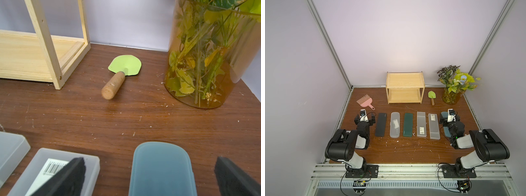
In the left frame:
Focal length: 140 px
Relative to the gripper's current aim, how far over and up or down is the teal case at pixel (x=161, y=177) (mm)? A rough figure will do.

19 millimetres to the right, then 76 millimetres down

20 millimetres forward along the gripper axis — would that still leave it short of the teal case at pixel (x=161, y=177)?

yes

